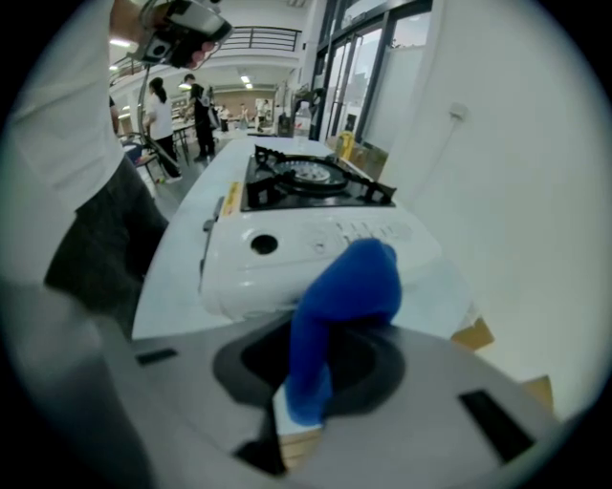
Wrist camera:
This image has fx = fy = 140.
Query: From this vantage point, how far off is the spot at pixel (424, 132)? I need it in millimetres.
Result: approximately 643 millimetres
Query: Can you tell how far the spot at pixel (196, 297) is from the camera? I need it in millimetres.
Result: approximately 141 millimetres
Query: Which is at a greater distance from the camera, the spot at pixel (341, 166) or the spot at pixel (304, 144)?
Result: the spot at pixel (304, 144)
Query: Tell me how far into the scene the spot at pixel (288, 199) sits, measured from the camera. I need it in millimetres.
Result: approximately 158 millimetres
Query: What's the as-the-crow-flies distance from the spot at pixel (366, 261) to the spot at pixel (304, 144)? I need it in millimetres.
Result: approximately 730 millimetres
